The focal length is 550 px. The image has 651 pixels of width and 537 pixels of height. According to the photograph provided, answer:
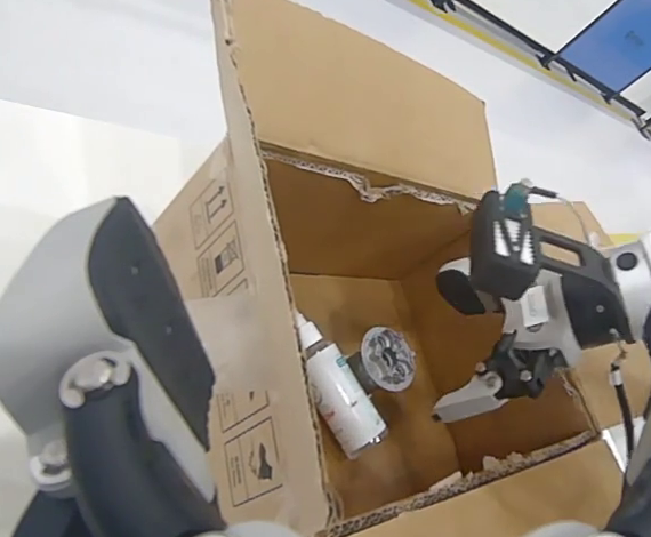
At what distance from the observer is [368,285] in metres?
0.58

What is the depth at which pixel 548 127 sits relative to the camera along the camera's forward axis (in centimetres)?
321.9

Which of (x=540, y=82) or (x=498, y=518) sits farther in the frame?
(x=540, y=82)

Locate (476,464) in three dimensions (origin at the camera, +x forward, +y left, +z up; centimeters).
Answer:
(52.6, -14.5, -18.9)

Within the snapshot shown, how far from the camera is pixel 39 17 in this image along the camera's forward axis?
1302 mm

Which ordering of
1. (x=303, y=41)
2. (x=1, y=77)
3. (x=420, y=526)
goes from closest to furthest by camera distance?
1. (x=420, y=526)
2. (x=303, y=41)
3. (x=1, y=77)

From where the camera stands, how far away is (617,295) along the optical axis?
32.3 cm

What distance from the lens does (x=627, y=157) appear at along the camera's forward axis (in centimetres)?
406.0

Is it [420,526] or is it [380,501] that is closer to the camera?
[420,526]

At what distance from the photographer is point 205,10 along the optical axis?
1679 mm

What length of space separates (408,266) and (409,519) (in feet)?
1.10

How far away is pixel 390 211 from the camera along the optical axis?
46.6cm

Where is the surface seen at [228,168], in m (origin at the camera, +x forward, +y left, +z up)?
(0.323, 0.055, 0.058)

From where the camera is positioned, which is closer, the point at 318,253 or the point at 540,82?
the point at 318,253

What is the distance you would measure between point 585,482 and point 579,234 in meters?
0.25

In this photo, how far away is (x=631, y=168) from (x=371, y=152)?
4297 mm

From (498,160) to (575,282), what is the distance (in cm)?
235.6

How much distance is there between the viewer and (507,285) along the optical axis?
309 millimetres

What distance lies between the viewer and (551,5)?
3251 millimetres

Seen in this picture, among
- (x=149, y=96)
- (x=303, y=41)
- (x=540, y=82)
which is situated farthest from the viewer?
(x=540, y=82)

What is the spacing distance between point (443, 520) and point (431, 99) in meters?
0.35

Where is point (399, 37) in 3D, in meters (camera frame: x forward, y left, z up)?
(2.477, -0.342, 1.096)

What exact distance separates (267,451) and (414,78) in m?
0.34
